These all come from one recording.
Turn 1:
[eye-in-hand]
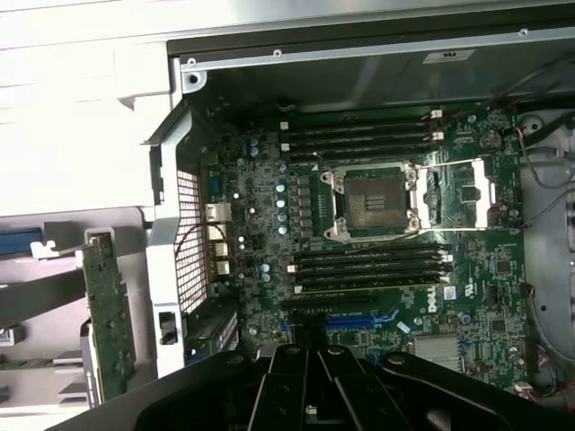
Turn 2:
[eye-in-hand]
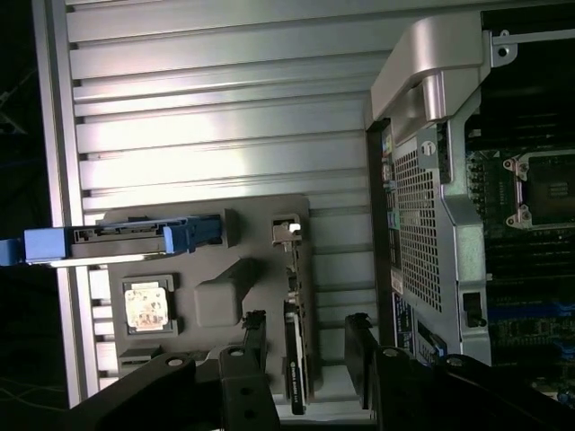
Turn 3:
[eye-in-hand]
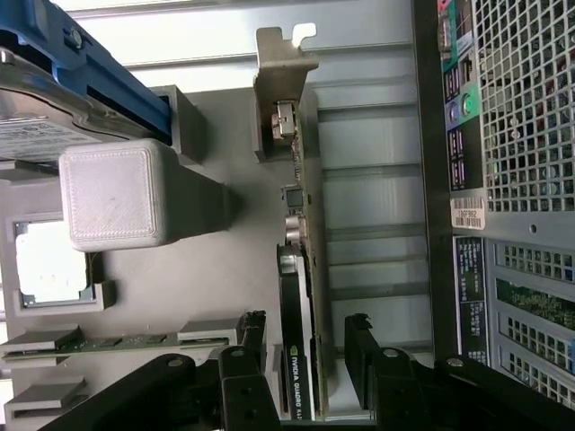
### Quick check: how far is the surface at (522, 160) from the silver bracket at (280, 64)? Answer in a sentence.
The 3D distance between the surface at (522, 160) and the silver bracket at (280, 64) comes to 11.3 centimetres.

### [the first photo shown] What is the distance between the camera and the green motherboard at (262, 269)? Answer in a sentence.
Relative to the camera, the green motherboard at (262, 269) sits at a depth of 34.7 centimetres.

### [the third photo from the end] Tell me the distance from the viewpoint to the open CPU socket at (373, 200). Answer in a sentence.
Along the camera's viewing axis, the open CPU socket at (373, 200) is 34.6 centimetres out.

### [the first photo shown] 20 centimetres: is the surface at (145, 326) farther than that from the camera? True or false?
true

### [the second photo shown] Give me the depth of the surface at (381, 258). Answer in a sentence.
Seen from the camera, the surface at (381, 258) lies at a depth of 35.2 centimetres.

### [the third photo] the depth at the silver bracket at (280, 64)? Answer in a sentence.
Measured from the camera, the silver bracket at (280, 64) is 11.1 centimetres away.

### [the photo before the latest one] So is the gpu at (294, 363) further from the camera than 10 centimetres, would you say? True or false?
true

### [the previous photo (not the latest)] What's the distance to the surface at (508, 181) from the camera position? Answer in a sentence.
The camera sees the surface at (508, 181) at a depth of 34.1 centimetres.

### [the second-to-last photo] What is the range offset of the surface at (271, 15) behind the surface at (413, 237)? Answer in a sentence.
Taking the surface at (413, 237) as the reference, the surface at (271, 15) is farther away by 9.0 centimetres.

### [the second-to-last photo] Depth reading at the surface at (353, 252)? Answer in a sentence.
The surface at (353, 252) is at a depth of 36.9 centimetres.

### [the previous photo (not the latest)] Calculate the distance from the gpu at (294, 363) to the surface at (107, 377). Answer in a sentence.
The gpu at (294, 363) and the surface at (107, 377) are 23.1 centimetres apart.

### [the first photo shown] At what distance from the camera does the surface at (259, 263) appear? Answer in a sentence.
Relative to the camera, the surface at (259, 263) sits at a depth of 35.4 centimetres.

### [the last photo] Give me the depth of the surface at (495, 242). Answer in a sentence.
In camera coordinates, the surface at (495, 242) has a depth of 20.7 centimetres.

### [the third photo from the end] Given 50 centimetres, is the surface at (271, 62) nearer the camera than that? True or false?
true

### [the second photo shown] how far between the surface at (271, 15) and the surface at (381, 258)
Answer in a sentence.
The segment joining the surface at (271, 15) and the surface at (381, 258) has a length of 27.5 centimetres.

